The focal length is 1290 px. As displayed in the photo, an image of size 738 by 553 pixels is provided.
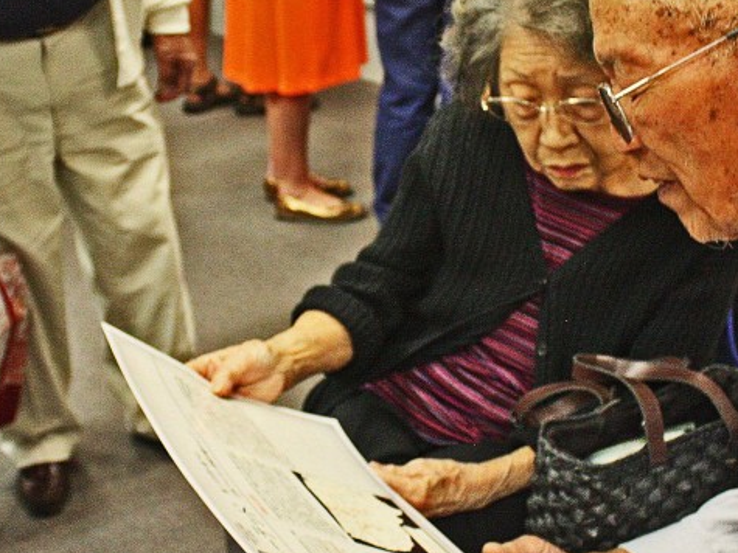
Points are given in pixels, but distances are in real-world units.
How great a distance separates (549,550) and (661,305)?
43cm

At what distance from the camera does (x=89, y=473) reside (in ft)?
10.5

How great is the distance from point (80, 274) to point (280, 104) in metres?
0.93

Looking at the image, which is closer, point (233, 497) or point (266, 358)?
point (233, 497)

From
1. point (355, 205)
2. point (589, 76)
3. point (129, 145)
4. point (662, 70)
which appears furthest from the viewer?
point (355, 205)

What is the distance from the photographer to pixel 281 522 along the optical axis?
1351mm

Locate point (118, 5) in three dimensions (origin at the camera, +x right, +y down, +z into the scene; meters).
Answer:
(-0.54, -0.58, 2.73)

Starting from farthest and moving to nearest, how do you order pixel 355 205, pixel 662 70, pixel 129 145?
pixel 355 205 > pixel 129 145 > pixel 662 70

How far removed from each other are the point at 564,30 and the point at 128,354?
74 centimetres

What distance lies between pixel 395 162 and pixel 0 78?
179 cm

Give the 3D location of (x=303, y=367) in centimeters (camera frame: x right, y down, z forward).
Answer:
(-9, 13, 185)

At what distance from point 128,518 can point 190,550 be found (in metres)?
0.21

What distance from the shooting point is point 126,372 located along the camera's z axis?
4.69ft

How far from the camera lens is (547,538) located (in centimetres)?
165

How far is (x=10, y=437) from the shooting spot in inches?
121

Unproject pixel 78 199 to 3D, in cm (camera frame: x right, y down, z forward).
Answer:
(-68, -18, 300)

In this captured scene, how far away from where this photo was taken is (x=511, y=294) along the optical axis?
6.15 ft

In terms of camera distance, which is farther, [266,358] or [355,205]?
[355,205]

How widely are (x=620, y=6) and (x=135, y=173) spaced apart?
1977 mm

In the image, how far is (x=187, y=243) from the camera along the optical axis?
458cm

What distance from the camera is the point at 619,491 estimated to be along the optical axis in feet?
5.31

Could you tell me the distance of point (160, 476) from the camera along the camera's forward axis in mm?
3187

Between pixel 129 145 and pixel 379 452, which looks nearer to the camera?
pixel 379 452
